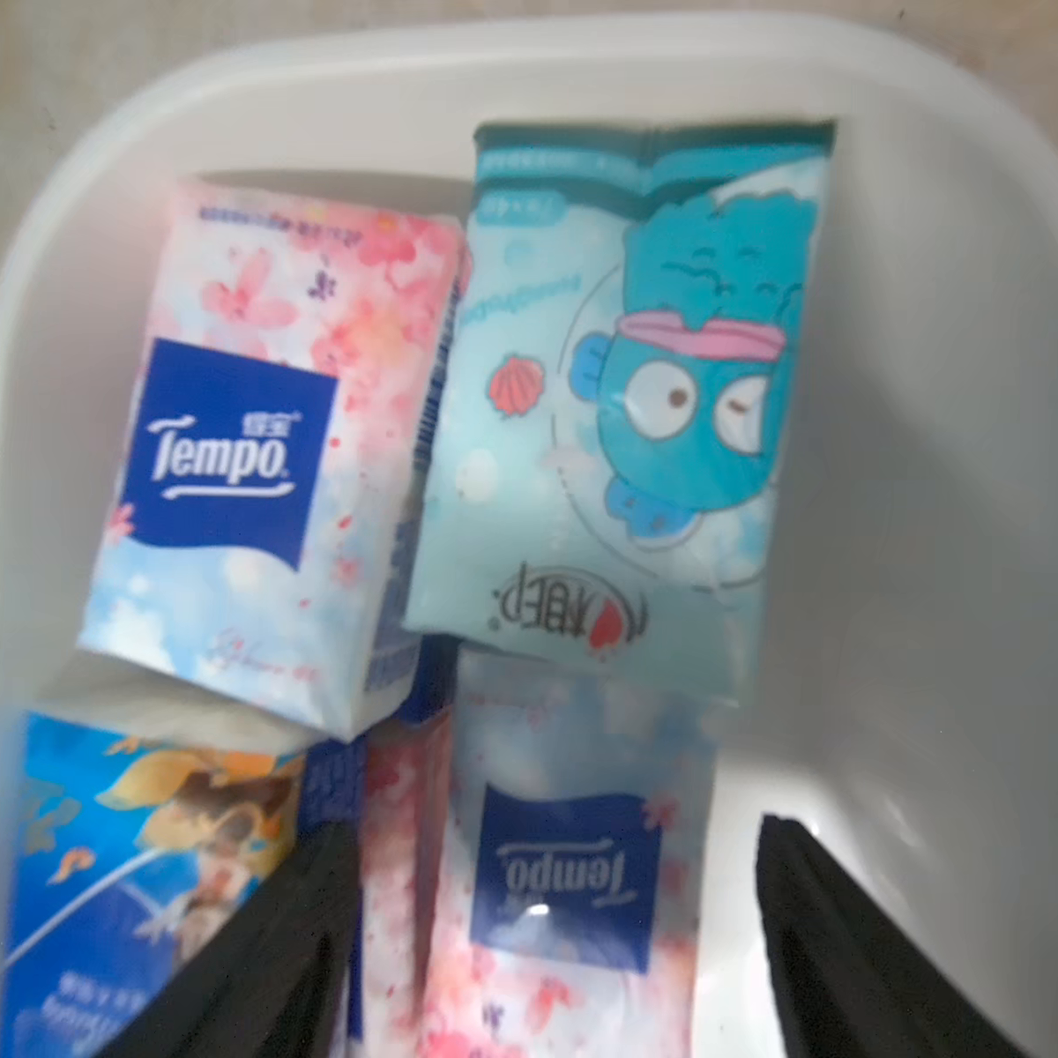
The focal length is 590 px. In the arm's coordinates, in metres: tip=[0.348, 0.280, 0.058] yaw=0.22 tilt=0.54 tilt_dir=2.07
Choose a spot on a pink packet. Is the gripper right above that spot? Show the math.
Pink packet: at (567, 879)
Spot straight below the gripper: (545, 823)
Error right in the picture ≈ 0.004 m
Error up in the picture ≈ -0.009 m
Picture right, in the arm's axes = (cos(yaw), sin(yaw)) = (cos(0.22), sin(0.22)) = (0.976, 0.218)
Picture up, in the arm's axes = (-sin(yaw), cos(yaw)) = (-0.218, 0.976)
Move = error right × picture right + error up × picture up = 0.004 × (0.976, 0.218) + (-0.009) × (-0.218, 0.976) = (0.006, -0.008) m
Goal = tip + move = (0.348, 0.280) + (0.006, -0.008) = (0.354, 0.272) m
Length of the move = √(0.006² + (-0.008)²) = 0.010 m
Lined up (within 0.02 m)? 0.010 < 0.02, so yes
